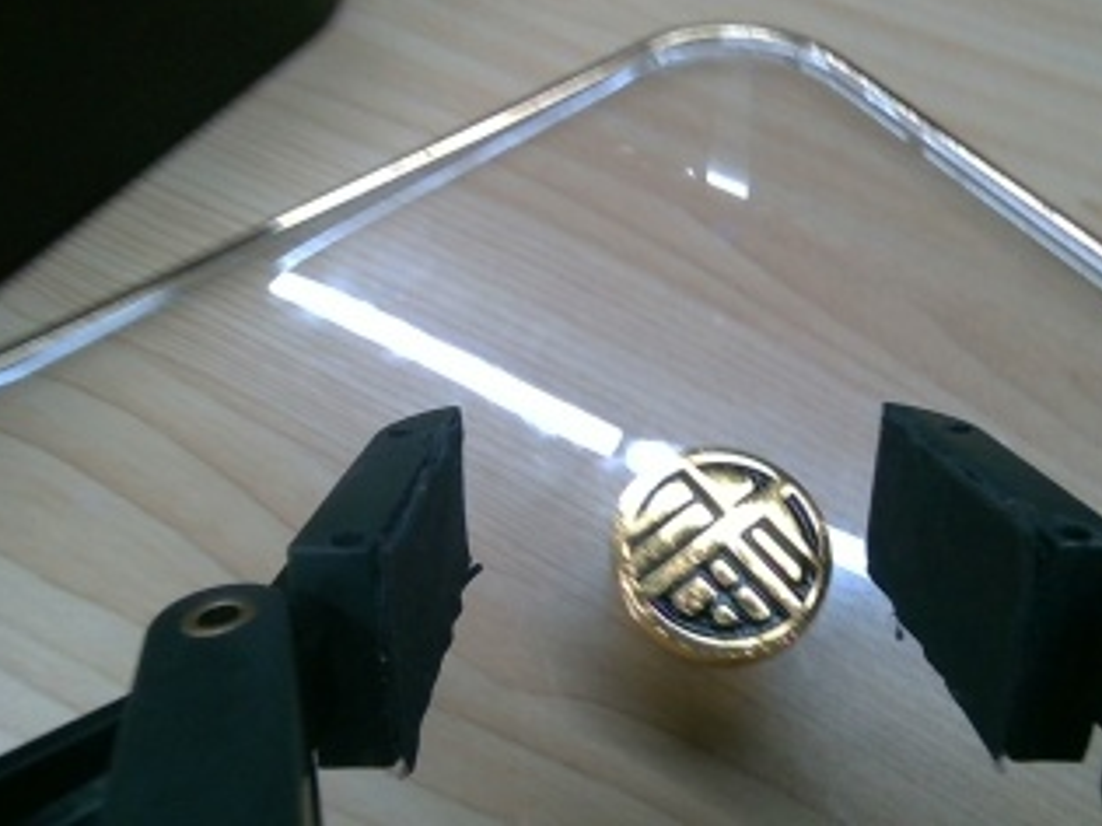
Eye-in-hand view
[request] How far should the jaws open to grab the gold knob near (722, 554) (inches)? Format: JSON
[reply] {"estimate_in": 1.5}
